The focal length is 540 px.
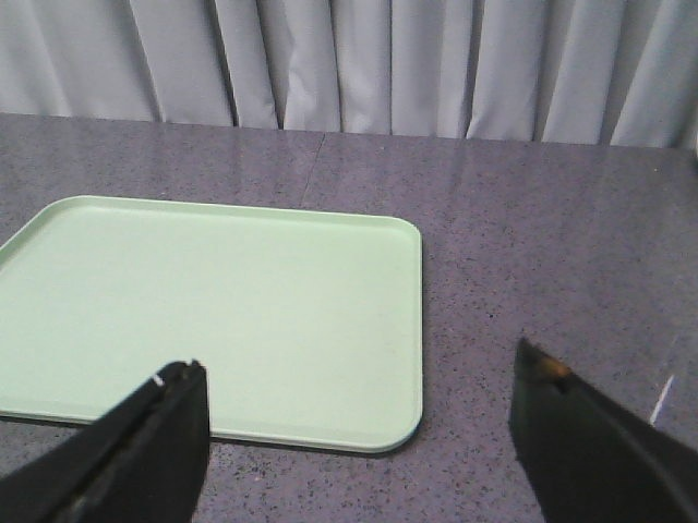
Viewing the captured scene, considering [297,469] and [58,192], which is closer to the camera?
[297,469]

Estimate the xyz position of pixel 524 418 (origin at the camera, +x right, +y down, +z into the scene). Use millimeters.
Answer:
(36, 34, 108)

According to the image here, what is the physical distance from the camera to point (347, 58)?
2.312ft

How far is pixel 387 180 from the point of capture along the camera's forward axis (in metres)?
0.635

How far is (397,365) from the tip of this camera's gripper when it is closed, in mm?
282

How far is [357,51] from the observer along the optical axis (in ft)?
2.277

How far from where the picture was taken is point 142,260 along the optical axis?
48.8cm

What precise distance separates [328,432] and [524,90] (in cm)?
53.2

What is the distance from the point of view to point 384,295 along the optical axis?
455 millimetres

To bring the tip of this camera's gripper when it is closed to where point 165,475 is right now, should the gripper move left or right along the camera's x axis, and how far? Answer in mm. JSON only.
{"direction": "left", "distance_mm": 34}

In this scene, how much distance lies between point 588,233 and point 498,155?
0.191 metres

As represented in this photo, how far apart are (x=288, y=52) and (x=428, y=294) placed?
16.37 inches

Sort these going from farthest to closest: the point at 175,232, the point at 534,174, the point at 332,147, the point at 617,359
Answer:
the point at 332,147 → the point at 534,174 → the point at 175,232 → the point at 617,359

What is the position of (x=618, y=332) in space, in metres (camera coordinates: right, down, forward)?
(0.215, 0.066, 0.425)

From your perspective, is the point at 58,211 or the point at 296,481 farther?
the point at 58,211

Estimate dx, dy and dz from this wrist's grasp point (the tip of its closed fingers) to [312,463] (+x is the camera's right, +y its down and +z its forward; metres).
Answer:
(-0.023, 0.099, 0.212)

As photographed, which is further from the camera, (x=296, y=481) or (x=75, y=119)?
(x=75, y=119)

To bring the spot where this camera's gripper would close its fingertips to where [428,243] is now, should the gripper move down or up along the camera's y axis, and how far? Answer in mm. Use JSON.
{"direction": "up", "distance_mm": 37}

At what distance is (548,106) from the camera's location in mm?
709

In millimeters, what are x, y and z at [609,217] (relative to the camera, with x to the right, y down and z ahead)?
(277, -33, 569)

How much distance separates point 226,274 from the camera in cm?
47.0

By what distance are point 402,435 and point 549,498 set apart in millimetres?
244

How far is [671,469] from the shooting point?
0.230 feet

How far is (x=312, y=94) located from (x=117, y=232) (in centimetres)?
32.9

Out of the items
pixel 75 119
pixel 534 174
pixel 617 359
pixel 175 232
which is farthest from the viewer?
pixel 75 119

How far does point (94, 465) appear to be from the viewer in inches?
2.94

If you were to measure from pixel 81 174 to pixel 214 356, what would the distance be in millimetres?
367
